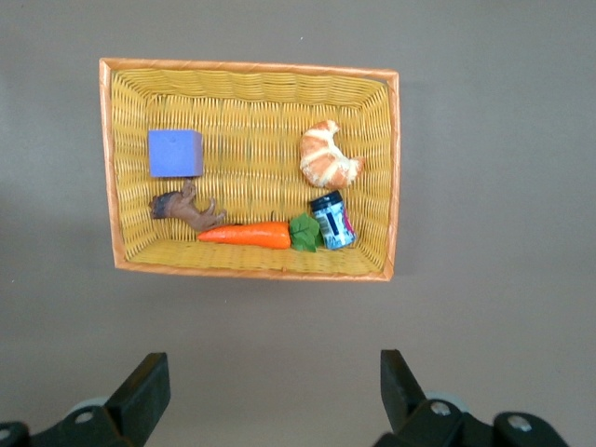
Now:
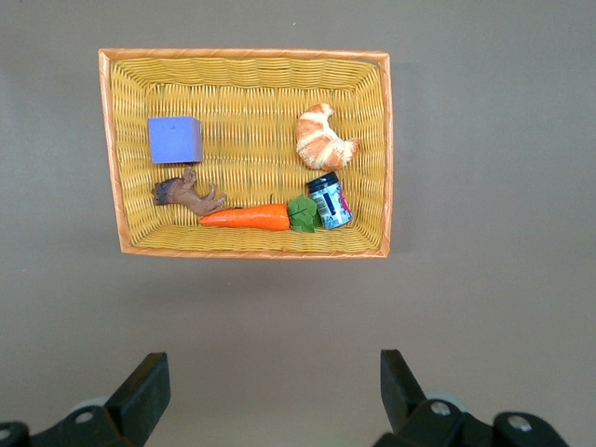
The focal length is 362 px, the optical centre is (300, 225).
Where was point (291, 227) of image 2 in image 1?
[291, 246]
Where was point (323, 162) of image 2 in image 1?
[327, 180]
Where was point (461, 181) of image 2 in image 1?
[467, 203]
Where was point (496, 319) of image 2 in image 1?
[500, 346]
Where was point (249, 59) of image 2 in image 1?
[254, 73]
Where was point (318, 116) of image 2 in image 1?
[323, 134]
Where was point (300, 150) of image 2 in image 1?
[304, 167]
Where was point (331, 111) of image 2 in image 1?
[336, 128]
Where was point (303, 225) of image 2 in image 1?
[304, 245]
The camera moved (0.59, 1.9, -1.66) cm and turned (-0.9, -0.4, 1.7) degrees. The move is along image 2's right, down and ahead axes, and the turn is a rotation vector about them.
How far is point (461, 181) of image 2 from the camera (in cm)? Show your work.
Same point in image 1: (467, 203)
Lens distortion: small
Without the rotation = (467, 203) rotated by (0.9, 0.4, -1.7) degrees = (469, 192)
Disparity in y = 192 - 181 = 11 px
Pixels from centre = 192 - 225 = -33 px
Depth = (focal length * move down - pixels from centre * move ahead) / disparity = (362 * 1.9 - (-33) * (-1.66)) / 11 = (687.8 - 54.78) / 11 = 633.02 / 11 = 57.5 cm
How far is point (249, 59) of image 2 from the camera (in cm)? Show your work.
Same point in image 1: (254, 73)
Lens distortion: small
Without the rotation = (254, 73) rotated by (0.9, 0.4, -1.7) degrees = (252, 68)
Disparity in y = 68 - 59 = 9 px, too small to triangulate
Estimated depth ≈ 48.0 cm
